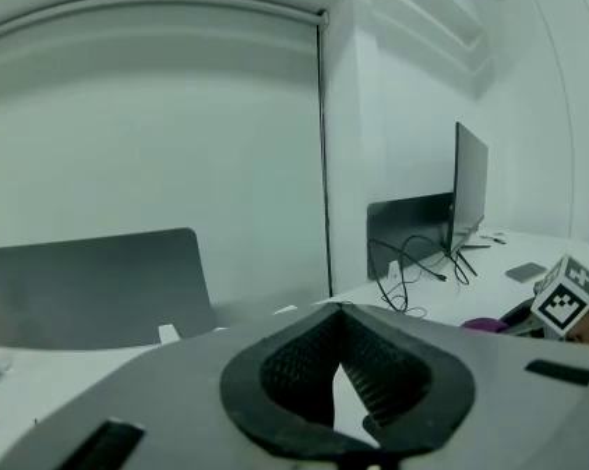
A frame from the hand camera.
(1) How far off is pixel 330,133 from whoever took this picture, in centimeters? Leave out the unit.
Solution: 72.0
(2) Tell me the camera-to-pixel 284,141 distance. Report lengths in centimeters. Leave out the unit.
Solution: 70.2
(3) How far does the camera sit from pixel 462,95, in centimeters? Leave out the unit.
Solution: 75.7
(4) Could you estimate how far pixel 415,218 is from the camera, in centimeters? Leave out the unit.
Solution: 62.5
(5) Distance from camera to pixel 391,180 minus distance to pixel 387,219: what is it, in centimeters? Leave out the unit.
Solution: 9.8
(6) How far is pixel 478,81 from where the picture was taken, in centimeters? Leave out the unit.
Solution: 77.3
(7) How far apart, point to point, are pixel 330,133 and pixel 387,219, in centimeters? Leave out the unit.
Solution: 39.8
